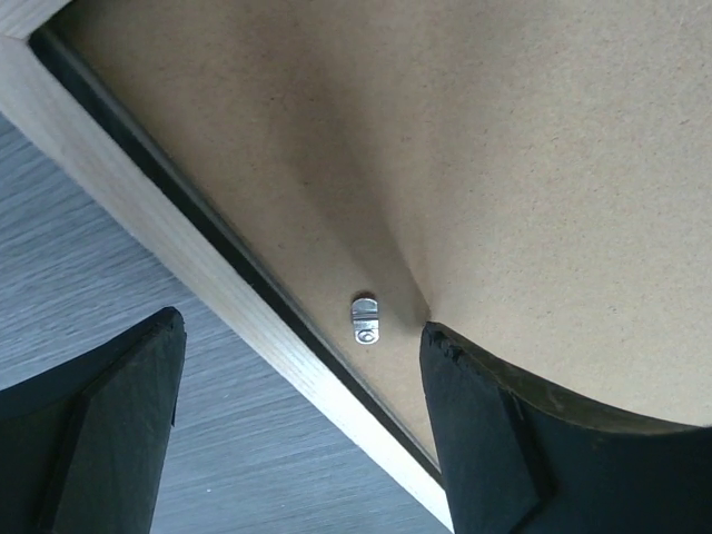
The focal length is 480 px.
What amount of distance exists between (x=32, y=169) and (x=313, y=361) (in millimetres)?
96

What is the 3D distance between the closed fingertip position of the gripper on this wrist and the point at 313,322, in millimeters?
7

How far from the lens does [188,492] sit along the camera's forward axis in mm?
254

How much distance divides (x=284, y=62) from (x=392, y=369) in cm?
11.3

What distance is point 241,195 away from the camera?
0.122m

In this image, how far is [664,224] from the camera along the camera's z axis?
140mm

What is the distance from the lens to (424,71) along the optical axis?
0.343 feet

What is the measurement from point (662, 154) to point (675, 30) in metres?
0.031

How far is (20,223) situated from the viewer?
127mm

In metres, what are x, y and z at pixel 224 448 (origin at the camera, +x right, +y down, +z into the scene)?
(-0.063, 0.087, 0.224)

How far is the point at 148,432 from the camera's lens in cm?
10.9

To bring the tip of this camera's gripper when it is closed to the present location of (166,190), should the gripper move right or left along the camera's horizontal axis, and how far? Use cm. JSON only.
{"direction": "left", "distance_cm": 2.9}

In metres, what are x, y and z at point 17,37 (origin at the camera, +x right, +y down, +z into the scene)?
(-0.064, -0.043, 0.084)

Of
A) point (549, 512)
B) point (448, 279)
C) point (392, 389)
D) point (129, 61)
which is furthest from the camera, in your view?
point (392, 389)

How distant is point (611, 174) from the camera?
12.6cm

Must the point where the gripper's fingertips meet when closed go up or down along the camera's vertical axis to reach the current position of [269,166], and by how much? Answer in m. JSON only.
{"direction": "up", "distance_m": 0.043}

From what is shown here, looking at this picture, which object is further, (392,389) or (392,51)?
(392,389)

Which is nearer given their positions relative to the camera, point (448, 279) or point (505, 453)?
point (505, 453)

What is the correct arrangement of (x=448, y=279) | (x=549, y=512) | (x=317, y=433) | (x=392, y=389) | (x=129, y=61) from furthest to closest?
1. (x=317, y=433)
2. (x=392, y=389)
3. (x=448, y=279)
4. (x=129, y=61)
5. (x=549, y=512)

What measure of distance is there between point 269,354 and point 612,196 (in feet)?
0.345

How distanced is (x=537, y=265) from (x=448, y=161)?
1.81 inches

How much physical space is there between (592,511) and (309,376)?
0.339 ft

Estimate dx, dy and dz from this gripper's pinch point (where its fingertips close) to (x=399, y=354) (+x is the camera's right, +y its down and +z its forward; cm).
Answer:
(3.1, 1.2, 2.0)

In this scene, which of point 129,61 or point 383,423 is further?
point 383,423

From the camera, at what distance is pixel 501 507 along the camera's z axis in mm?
90

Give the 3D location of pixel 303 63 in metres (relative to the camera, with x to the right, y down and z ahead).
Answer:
(-0.011, -0.043, 0.101)

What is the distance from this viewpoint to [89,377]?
3.43 inches
